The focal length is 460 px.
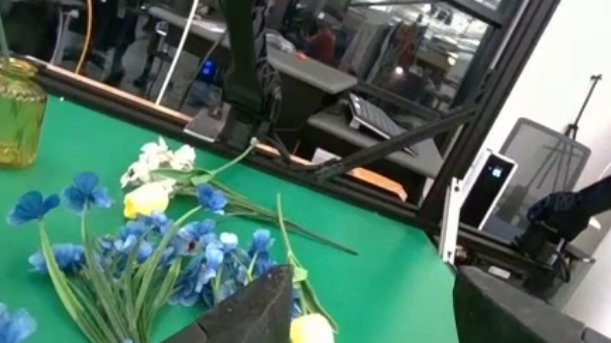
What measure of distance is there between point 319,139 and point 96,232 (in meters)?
0.71

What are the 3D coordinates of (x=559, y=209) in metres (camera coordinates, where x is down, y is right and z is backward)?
(0.072, 0.478, -0.833)

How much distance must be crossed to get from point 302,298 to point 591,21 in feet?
11.65

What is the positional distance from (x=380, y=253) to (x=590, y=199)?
1.399 ft

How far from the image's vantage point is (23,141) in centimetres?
47.6

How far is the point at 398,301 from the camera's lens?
1.778 ft

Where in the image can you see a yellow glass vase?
(7, 112)

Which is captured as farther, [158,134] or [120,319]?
[158,134]

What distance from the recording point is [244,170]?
0.75 m

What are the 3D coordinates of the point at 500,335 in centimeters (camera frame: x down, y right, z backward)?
(2.9, 3.4, -7.6)

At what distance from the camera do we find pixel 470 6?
3.47 metres

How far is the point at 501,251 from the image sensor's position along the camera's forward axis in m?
0.85

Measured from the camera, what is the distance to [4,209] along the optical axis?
416 millimetres

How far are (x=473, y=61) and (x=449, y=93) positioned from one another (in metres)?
0.30

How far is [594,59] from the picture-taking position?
3.15 m

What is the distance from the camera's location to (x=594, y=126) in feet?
10.45

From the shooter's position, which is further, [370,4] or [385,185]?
[370,4]

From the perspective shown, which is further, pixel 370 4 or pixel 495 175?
pixel 370 4
